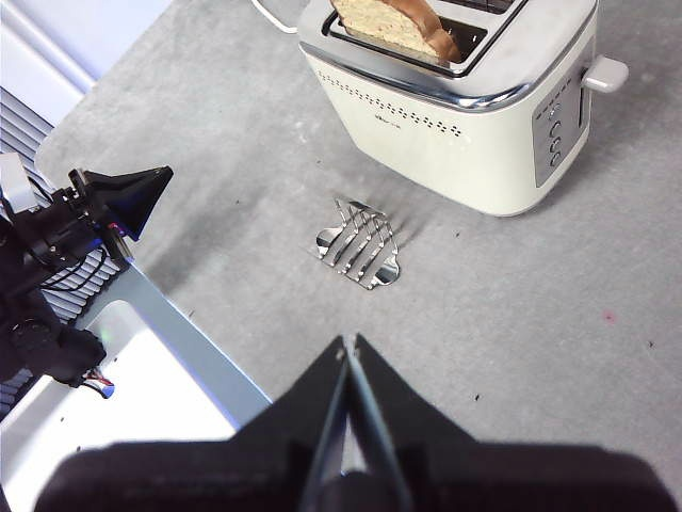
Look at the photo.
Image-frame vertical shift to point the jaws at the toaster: up
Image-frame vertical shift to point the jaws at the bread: up
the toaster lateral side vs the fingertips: right
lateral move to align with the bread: right 4.3 cm
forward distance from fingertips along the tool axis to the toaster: 26.4 cm
